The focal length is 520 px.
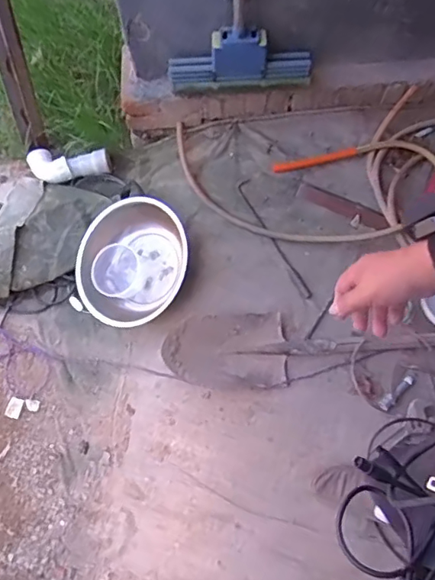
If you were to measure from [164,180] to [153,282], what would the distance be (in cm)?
33.5

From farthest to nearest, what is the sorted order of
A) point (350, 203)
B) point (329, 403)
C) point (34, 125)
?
point (34, 125)
point (350, 203)
point (329, 403)

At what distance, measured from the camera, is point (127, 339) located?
146.9cm

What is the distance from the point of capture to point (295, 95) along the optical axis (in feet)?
4.70

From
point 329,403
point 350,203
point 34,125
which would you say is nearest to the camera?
point 329,403

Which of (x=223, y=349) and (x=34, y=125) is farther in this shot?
(x=34, y=125)

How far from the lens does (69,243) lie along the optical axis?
5.119ft

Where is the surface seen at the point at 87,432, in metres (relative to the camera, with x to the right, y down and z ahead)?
(-0.355, 0.389, 1.407)

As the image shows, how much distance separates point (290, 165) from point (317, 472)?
32.68 inches

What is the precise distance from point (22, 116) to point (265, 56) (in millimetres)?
785

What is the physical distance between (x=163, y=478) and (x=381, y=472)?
0.97m

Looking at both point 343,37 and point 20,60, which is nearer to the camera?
point 343,37

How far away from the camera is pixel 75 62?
168.9 cm

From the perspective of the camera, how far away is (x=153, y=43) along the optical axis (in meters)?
1.31

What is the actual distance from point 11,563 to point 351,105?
151.8cm

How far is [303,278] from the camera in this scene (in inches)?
55.16

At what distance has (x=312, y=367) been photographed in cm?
130.6

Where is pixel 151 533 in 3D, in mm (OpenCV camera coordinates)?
(-160, 589, 1251)

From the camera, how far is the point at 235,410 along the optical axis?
51.05 inches

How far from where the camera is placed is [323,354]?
51.32 inches

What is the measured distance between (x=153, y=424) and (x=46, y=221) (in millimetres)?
694

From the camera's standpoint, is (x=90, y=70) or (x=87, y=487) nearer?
(x=87, y=487)

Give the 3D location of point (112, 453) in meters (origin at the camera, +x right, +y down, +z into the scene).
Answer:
(-0.279, 0.435, 1.370)
